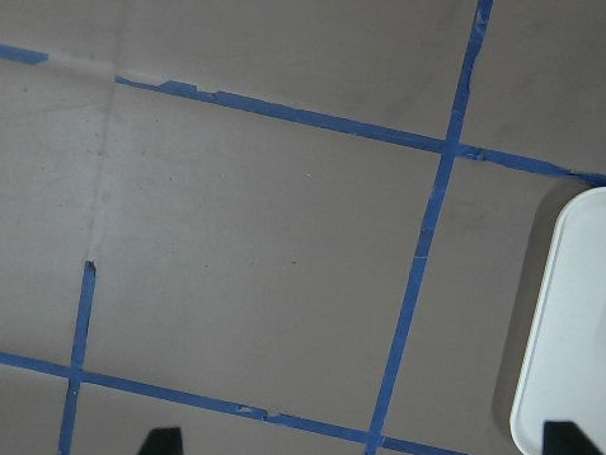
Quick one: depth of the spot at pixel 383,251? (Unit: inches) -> I'd say 18 in.
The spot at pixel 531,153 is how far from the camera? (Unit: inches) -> Somewhere near 17 in.
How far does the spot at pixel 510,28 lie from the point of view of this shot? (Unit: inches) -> The spot at pixel 510,28 sits about 16 in away.
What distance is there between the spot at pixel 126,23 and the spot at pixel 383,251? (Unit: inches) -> Straight line: 10 in.
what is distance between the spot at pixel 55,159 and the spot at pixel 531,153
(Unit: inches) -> About 14 in, straight-line.
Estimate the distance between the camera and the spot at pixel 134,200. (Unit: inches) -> It's 18 in away.
